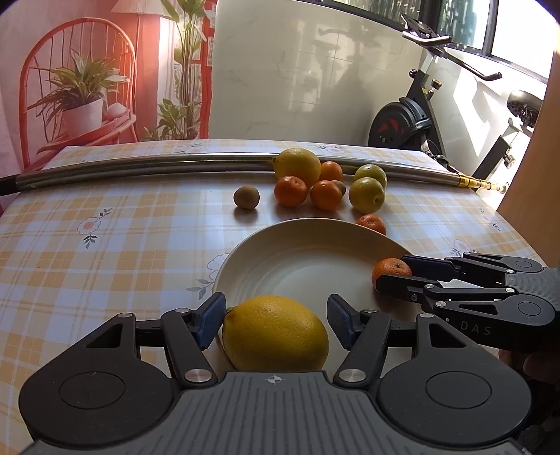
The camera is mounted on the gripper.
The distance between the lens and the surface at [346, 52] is 116.6 cm.
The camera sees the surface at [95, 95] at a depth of 50.4 cm.
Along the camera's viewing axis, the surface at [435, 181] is 43.5 cm out.
